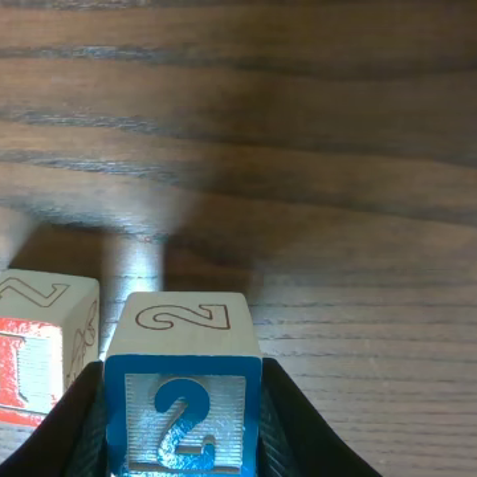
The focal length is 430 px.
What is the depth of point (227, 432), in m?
0.081
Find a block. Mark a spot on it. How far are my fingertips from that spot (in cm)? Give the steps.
Where the fingertips would meet: at (174, 394), depth ≈ 9.5 cm
Block: at (24, 322), depth ≈ 10.1 cm
Forward = object depth - fingertip depth = 10.1 - 9.5 = 0.6 cm
Right of the fingertips ≈ -3.5 cm
Down from the fingertips ≈ -1.5 cm
Total distance = √(forward² + right² + down²) = √(0.6² + (-3.5)² + (-1.5)²) = 3.9 cm
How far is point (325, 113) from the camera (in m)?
0.109
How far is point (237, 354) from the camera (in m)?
0.080
